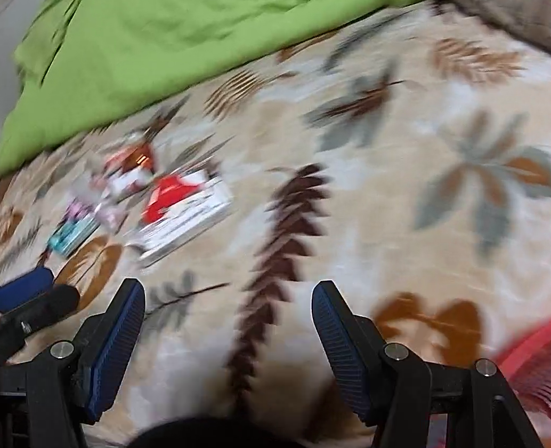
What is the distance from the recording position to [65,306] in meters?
0.152

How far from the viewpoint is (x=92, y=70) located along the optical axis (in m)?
0.582

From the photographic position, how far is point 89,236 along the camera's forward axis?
39.9 cm

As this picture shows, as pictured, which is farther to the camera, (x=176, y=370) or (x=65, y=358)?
(x=176, y=370)

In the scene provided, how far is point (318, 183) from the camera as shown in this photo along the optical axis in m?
0.303

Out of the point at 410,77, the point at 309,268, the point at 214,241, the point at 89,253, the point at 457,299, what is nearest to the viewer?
the point at 457,299

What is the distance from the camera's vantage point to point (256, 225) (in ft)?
0.987

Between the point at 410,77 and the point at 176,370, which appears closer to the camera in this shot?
the point at 176,370

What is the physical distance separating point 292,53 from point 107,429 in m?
0.591

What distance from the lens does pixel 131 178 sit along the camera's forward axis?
40.5 centimetres

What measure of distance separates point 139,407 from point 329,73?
0.462 m

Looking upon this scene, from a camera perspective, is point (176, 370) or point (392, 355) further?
point (176, 370)

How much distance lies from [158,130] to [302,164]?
0.306 metres

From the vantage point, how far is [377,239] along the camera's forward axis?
0.801 ft

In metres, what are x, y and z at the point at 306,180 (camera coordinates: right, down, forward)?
(0.031, -0.042, 0.313)

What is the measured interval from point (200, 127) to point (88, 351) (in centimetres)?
43.0

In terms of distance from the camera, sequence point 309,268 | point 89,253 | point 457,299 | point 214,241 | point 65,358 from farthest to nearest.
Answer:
1. point 89,253
2. point 214,241
3. point 309,268
4. point 457,299
5. point 65,358

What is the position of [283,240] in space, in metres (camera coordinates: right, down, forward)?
(0.007, 0.014, 0.278)

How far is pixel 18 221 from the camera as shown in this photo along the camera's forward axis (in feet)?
1.710

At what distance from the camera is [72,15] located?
0.571 m

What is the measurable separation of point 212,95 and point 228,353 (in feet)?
1.408

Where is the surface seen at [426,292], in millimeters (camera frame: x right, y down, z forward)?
(106, 49, 208)

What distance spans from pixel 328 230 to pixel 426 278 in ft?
0.298
